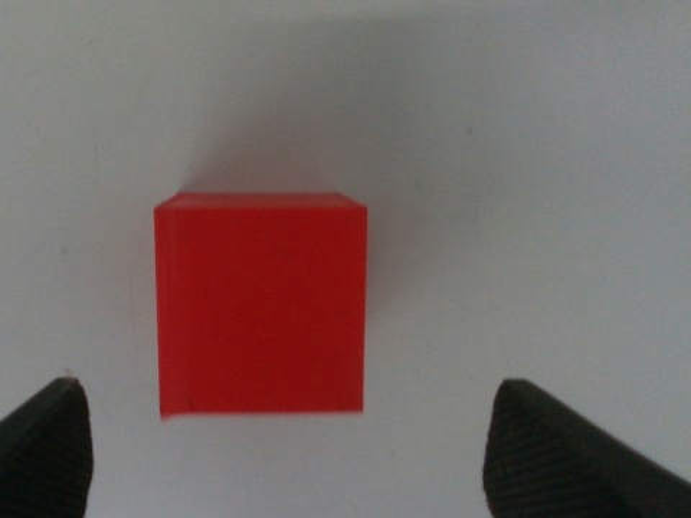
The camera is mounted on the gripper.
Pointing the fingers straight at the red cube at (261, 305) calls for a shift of 0.5cm to the left and 0.8cm up.
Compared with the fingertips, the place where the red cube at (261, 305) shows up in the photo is higher.
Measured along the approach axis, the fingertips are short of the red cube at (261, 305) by 3.7cm.
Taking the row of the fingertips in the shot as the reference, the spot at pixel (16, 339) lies above it.
